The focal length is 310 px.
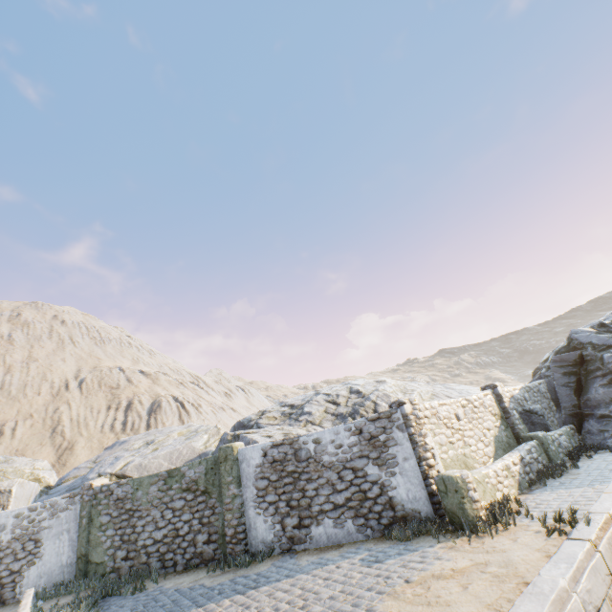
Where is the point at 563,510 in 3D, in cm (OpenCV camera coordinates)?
(587, 465, 697)

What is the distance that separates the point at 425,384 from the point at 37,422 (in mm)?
44349

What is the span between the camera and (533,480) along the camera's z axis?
941 centimetres

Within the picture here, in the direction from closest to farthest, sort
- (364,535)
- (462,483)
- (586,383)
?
1. (462,483)
2. (364,535)
3. (586,383)

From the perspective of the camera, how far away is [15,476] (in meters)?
17.0

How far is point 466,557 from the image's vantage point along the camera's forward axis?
5.86 metres

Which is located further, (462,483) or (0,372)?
(0,372)

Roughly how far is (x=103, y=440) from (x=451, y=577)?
1614 inches

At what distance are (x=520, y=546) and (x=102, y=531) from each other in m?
13.0

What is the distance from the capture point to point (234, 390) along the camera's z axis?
257ft

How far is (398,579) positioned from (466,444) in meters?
5.49

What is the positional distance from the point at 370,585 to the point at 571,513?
172 inches

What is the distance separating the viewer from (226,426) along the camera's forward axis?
44812 mm

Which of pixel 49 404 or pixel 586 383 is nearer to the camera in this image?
pixel 586 383

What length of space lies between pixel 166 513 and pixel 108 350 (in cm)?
6681

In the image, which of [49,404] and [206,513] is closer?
[206,513]

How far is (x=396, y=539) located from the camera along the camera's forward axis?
7.69 metres

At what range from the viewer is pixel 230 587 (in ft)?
23.8

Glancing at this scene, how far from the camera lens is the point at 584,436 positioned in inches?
512

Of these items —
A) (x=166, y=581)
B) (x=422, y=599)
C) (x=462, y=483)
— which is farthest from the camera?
(x=166, y=581)

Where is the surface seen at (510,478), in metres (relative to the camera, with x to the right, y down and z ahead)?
(5.97, 5.05, 8.95)

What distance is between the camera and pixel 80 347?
61.6 meters

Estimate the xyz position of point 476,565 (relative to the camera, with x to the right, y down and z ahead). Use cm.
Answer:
(306, 465, 548)
